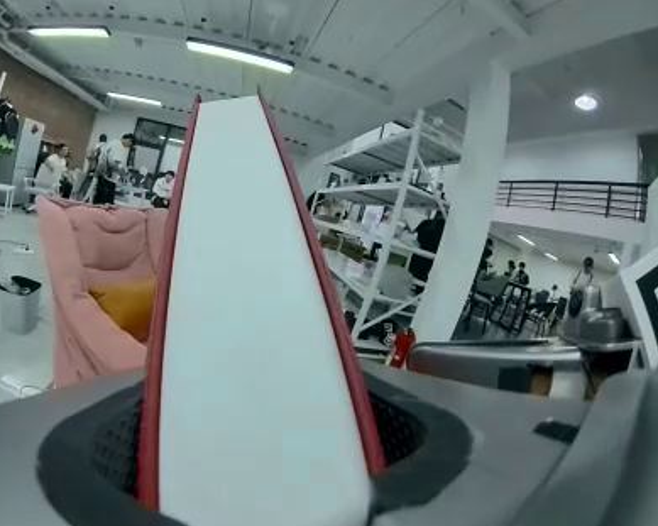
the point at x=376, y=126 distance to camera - 13.4 ft
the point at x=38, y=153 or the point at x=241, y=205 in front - the point at x=241, y=205
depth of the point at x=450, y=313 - 6.4 ft
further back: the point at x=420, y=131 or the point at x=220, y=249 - the point at x=420, y=131
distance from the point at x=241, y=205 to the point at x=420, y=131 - 6.7 ft
